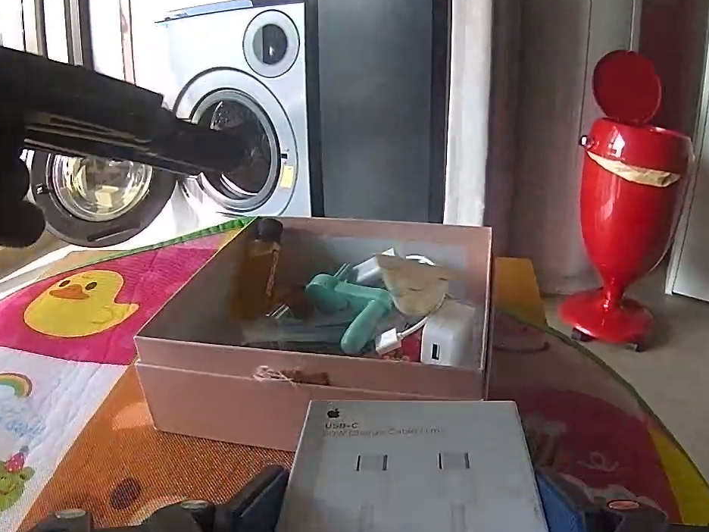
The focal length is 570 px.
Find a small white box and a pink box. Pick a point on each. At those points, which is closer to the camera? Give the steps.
Small white box: pixel (410, 503), depth ≈ 12.0 cm
Pink box: pixel (204, 387), depth ≈ 30.2 cm
Compare the depths: 12.0 < 30.2
Closer to the camera: small white box
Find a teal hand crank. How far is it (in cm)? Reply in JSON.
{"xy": [330, 295], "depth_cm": 42.2}
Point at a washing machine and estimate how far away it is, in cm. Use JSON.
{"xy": [242, 59], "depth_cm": 136.6}
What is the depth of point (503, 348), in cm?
41.2
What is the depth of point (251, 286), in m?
0.432
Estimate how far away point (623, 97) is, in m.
1.244
